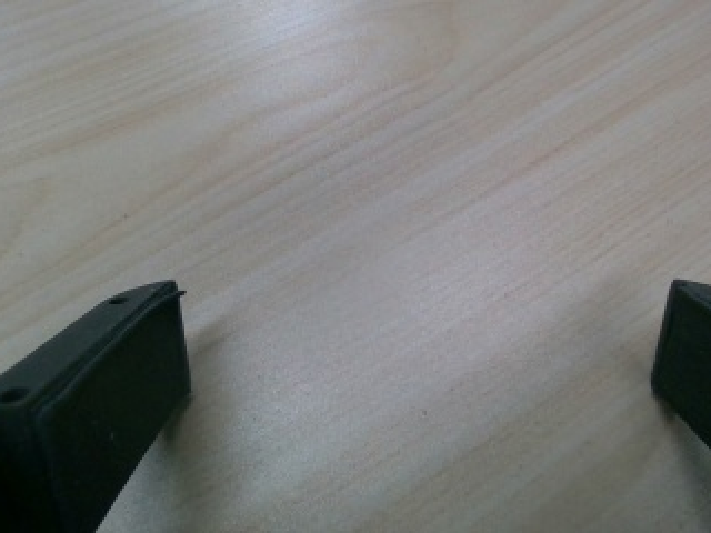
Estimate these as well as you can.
Of the spot at (592, 96) and the spot at (349, 440), the camera is closer to the spot at (349, 440).
Of the spot at (612, 447) and the spot at (469, 147), the camera is closer to the spot at (612, 447).
The scene depth at the spot at (56, 45) is 5.9 inches.
The distance from the spot at (592, 96) to the spot at (698, 94) is 1.2 inches.
In camera coordinates, the spot at (698, 94) has a depth of 5.2 inches.
The scene depth at the spot at (625, 69) is 5.4 inches.
